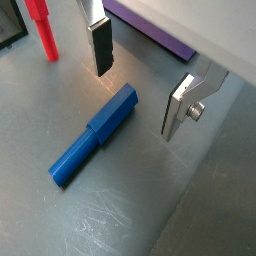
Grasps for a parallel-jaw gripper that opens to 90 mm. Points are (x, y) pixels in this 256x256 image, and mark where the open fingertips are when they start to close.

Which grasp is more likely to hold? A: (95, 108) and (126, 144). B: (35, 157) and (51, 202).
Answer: A

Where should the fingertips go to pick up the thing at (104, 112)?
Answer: [[86, 120], [113, 153]]

